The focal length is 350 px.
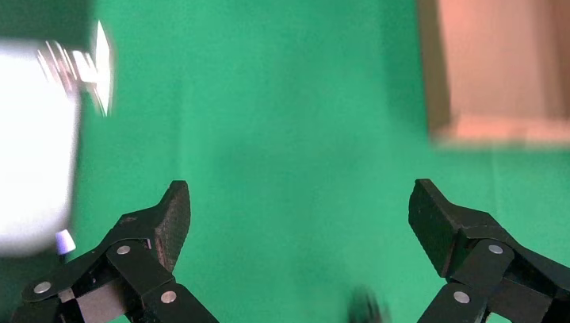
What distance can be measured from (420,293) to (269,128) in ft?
0.730

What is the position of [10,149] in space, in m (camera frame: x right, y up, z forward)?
(-0.253, 0.011, 0.312)

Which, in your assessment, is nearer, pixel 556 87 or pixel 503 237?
pixel 503 237

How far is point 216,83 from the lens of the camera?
0.347 metres

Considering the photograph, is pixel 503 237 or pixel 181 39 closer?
pixel 503 237

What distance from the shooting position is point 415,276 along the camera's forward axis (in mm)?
343

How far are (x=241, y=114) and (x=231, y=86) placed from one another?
1.21 inches

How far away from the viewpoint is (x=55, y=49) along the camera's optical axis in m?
0.332

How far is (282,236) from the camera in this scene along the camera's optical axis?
1.091ft

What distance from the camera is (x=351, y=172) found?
0.351 m

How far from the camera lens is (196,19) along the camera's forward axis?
1.166ft

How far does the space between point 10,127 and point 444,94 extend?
1.363 feet

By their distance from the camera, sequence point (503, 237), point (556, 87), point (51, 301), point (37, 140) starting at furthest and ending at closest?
1. point (556, 87)
2. point (37, 140)
3. point (503, 237)
4. point (51, 301)

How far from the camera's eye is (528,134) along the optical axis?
34.9cm

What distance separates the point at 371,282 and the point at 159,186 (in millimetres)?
225

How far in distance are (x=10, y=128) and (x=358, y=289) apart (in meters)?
0.362

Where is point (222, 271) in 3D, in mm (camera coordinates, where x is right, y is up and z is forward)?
(-59, -104, 320)

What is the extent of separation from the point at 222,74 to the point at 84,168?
6.25 inches

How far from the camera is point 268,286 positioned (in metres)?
0.323

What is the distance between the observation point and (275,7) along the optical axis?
36.9cm

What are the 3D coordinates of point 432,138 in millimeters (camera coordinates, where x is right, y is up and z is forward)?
(156, 24, 369)

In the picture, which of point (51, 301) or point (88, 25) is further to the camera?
point (88, 25)

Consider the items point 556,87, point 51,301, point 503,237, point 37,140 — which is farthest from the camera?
point 556,87
